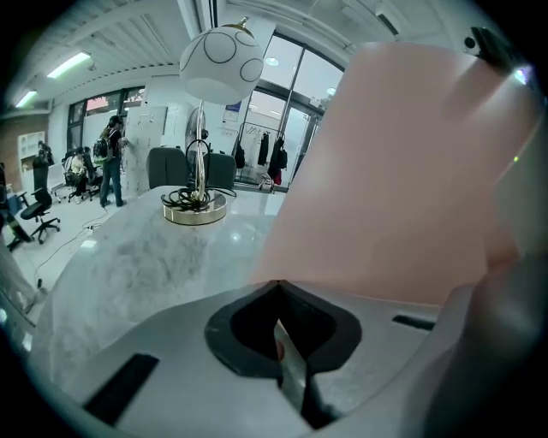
Of pixel (187, 141) and pixel (237, 125), the camera is farther from pixel (237, 125).
Measured from the camera, pixel (265, 153) sits behind pixel (216, 217) by 7.8 ft.
From the lens, pixel (288, 169) is about 11.7 ft away.
Pixel (245, 173) sits 10.8 ft from the camera.
In camera coordinates, pixel (256, 206) has a depth of 1.3 ft.
